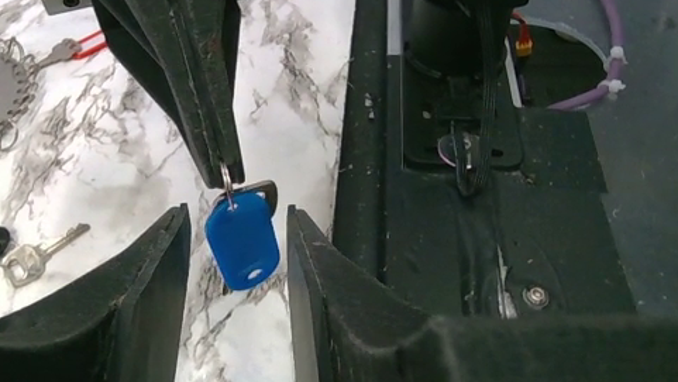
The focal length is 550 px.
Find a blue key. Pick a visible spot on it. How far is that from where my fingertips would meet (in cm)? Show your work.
Where the fingertips would meet: pixel (236, 224), depth ≈ 14.9 cm
Blue key: pixel (243, 240), depth ≈ 17.4 cm
Ahead = object depth - fingertip depth = 17.4 - 14.9 = 2.5 cm
Right of the fingertips ≈ 0.1 cm
Down from the fingertips ≈ 0.8 cm
Straight-line distance = sqrt(ahead^2 + right^2 + down^2) = sqrt(2.5^2 + 0.1^2 + 0.8^2) = 2.6 cm
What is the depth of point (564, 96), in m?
0.37
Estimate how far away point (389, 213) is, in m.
0.32
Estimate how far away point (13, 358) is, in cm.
4.3
